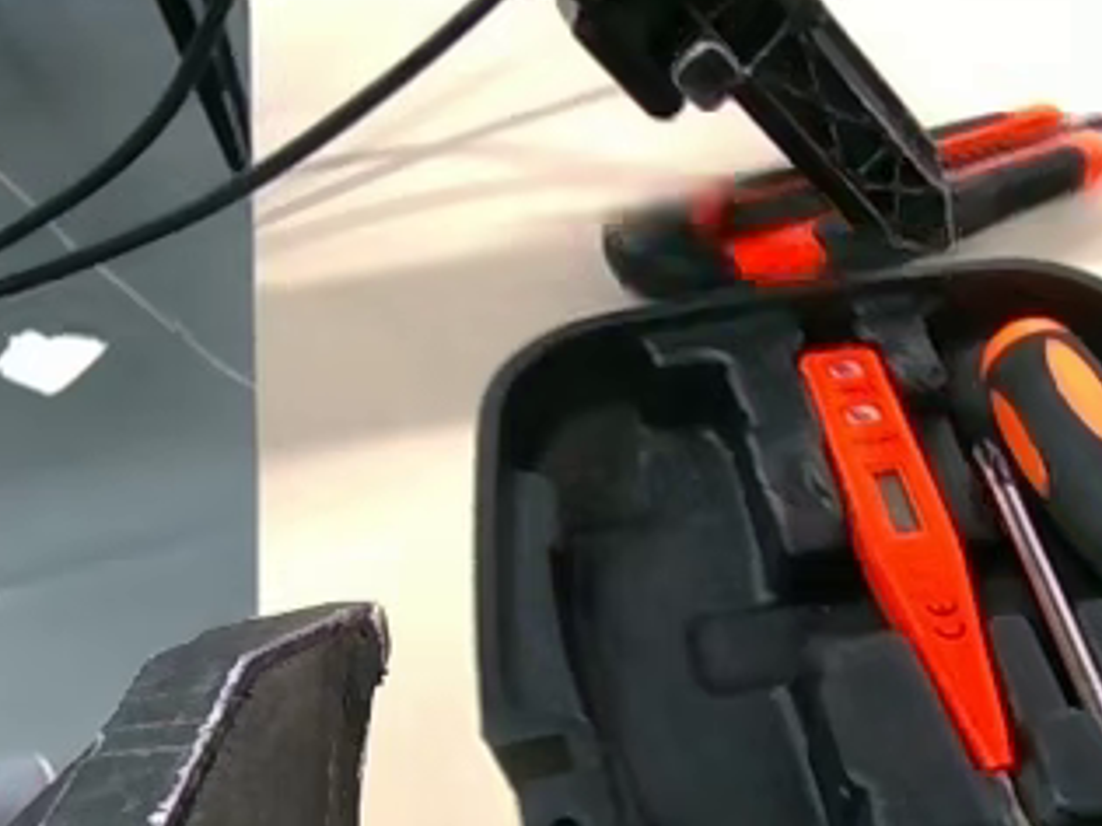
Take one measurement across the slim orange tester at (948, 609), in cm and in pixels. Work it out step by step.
Physical size ≈ 1.6 cm
Opposite edges: (895, 626), (978, 601)
Size in pixels = √((978 − 895)² + (626 − 601)²) = 87 px
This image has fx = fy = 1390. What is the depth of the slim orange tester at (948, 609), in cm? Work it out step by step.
Distance = focal length × physical size ÷ size in pixels = 1390 × 1.6 ÷ 87 = 25.6 cm
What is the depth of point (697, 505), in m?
0.280
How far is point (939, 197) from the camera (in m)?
0.324
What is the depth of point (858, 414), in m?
0.276
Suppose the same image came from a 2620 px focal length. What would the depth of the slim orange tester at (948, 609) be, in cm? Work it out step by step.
Distance = focal length × physical size ÷ size in pixels = 2620 × 1.6 ÷ 87 = 48.2 cm
